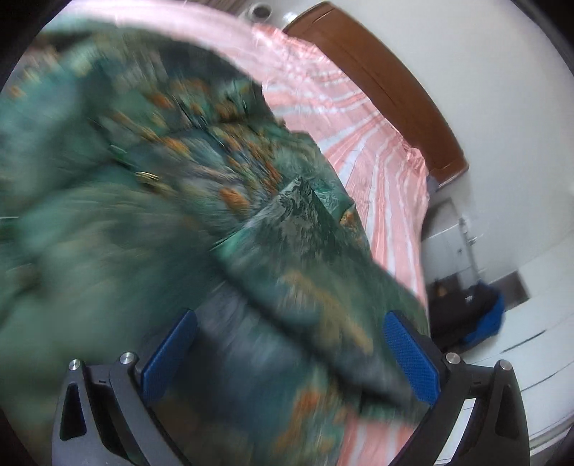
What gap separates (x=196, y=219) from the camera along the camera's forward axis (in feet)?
0.42

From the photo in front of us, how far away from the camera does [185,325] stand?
0.290 ft

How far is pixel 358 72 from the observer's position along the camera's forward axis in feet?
4.00

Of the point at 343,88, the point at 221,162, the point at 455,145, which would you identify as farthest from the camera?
the point at 455,145

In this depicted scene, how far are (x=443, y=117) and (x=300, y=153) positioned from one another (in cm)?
181.4

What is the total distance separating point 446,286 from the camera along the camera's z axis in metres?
1.58

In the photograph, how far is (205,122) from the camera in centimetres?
16.7

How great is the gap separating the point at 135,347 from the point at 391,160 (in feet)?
4.86

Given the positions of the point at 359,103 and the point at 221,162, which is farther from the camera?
the point at 359,103

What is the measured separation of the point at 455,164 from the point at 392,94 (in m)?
0.77

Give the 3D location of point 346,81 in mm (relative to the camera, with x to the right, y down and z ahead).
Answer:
(392, -1102, 1114)

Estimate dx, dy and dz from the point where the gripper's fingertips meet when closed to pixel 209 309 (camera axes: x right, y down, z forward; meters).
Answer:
(-0.043, -0.002, -0.018)

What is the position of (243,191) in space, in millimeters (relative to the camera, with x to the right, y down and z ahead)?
(-35, -44, 168)

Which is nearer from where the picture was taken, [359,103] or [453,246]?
[359,103]

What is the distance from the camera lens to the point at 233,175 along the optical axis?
16.8 cm

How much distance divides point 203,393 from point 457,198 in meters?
2.22

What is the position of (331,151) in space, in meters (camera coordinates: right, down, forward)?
(0.099, -0.212, 0.451)

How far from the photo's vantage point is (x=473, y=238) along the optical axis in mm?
1610

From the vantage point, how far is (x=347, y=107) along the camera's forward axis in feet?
3.37

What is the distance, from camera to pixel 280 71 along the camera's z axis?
21.18 inches

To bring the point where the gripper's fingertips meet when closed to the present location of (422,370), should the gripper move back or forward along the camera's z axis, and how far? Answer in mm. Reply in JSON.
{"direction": "back", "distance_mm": 66}

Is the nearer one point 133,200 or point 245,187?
point 133,200

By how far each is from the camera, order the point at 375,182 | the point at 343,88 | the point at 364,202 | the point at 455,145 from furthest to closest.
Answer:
1. the point at 455,145
2. the point at 343,88
3. the point at 375,182
4. the point at 364,202

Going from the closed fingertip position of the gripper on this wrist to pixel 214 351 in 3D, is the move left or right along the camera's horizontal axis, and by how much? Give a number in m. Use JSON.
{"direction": "left", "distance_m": 0.039}

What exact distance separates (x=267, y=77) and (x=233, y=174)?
1.417 ft

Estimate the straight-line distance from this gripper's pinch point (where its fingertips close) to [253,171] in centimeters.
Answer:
12.3

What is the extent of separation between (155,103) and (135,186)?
3.63 inches
